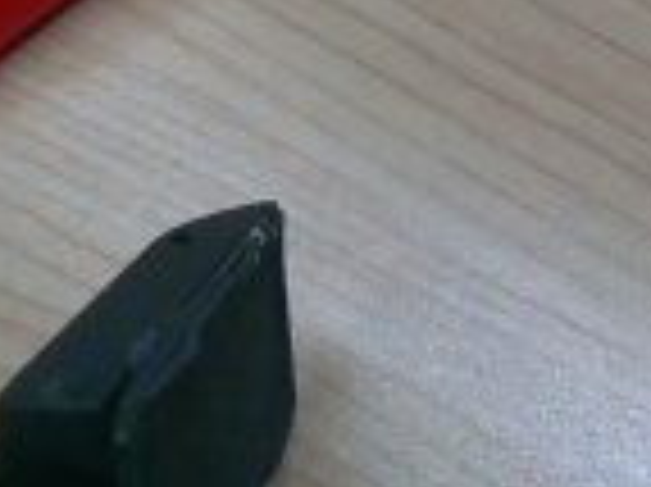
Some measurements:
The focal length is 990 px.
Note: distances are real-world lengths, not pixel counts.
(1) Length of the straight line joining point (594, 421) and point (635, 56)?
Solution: roughly 5 centimetres
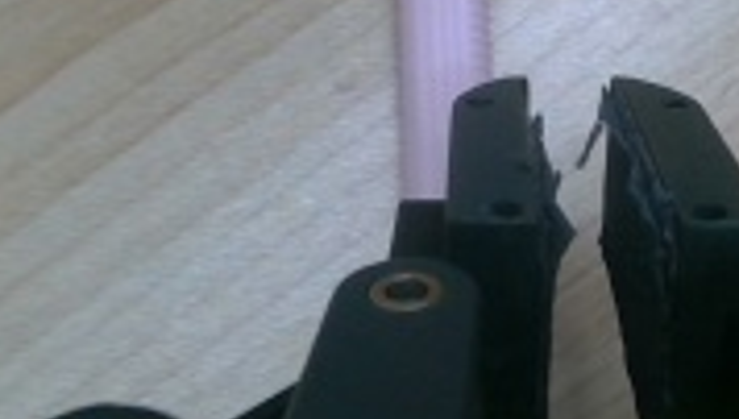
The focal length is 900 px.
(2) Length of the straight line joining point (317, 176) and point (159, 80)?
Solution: roughly 3 centimetres
